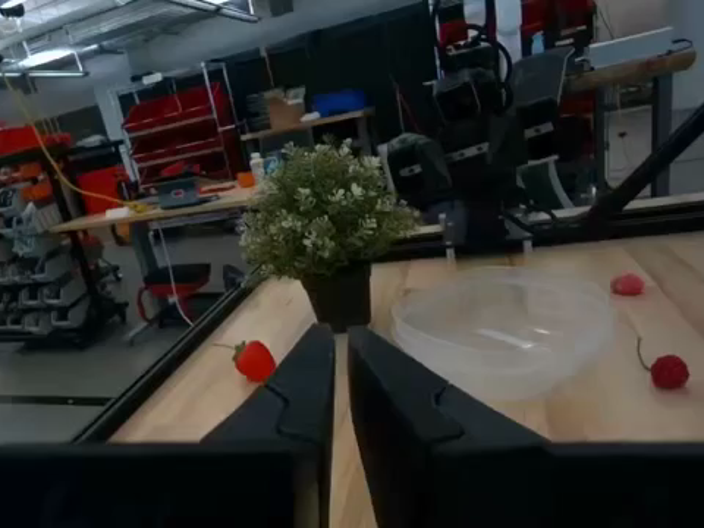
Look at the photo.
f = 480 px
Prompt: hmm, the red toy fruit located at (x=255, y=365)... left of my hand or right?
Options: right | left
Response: left

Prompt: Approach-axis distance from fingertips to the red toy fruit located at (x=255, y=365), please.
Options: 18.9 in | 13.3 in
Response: 13.3 in

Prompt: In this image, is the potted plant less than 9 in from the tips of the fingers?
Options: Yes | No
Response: No

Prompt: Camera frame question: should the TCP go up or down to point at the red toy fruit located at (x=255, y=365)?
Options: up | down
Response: down

